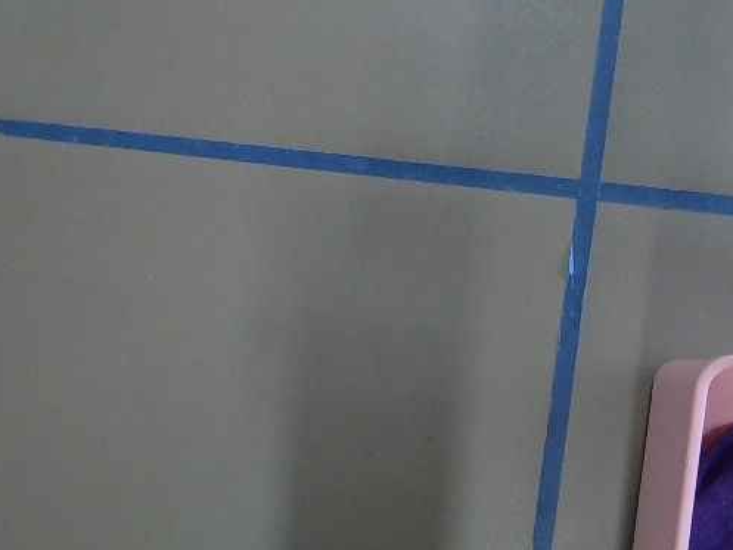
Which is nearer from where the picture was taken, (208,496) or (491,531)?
(491,531)

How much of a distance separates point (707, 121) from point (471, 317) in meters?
0.155

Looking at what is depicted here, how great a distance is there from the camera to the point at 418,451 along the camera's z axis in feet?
1.174

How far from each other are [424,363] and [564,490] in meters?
0.095

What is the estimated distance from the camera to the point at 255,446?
0.374 metres

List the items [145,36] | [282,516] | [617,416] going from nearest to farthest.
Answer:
[617,416] < [282,516] < [145,36]

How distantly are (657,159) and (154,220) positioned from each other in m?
0.274

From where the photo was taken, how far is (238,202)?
1.253 feet

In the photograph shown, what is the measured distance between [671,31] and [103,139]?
0.316 metres

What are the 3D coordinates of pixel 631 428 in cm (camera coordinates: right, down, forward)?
(13.3, 7.7, 33.8)

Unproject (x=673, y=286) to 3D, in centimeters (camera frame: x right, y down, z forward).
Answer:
(15.4, 0.6, 33.8)

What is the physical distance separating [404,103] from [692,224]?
0.529 ft

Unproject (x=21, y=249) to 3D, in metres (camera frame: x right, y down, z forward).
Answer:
(-0.200, -0.015, 0.404)

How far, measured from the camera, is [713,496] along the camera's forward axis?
0.314 meters

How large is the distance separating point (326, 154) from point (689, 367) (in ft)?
0.693

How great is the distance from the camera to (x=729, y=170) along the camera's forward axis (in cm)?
33.5

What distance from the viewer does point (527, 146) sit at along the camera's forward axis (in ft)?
1.161

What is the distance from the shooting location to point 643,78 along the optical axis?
34.5cm

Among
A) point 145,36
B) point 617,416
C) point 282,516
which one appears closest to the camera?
point 617,416

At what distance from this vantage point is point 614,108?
34.7cm

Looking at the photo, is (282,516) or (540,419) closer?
(540,419)

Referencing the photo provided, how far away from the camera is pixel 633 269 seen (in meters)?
0.341
